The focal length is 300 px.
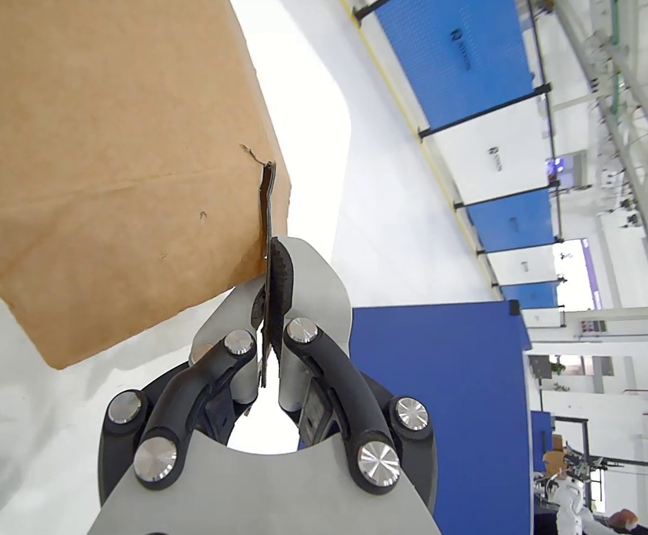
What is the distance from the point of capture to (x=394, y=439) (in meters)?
0.072

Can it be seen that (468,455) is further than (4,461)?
Yes

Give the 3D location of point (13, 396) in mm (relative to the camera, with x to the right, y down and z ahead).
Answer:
(-138, 59, 114)

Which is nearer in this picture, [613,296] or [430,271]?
[430,271]

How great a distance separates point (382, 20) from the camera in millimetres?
2441

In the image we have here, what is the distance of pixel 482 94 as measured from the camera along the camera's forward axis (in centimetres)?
292.3

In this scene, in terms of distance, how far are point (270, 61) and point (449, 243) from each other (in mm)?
3708

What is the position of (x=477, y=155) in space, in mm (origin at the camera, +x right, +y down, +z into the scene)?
(1784, -1306, 3596)

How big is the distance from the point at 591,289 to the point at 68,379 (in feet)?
22.360

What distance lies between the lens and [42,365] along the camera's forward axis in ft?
0.407

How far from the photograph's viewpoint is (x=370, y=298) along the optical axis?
1915 mm

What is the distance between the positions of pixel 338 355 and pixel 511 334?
0.600 m

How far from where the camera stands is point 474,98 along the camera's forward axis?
2.977 m

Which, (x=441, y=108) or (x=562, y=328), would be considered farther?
(x=562, y=328)

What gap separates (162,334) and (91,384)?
43 millimetres

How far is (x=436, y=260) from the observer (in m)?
3.187

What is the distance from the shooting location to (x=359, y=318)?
782mm
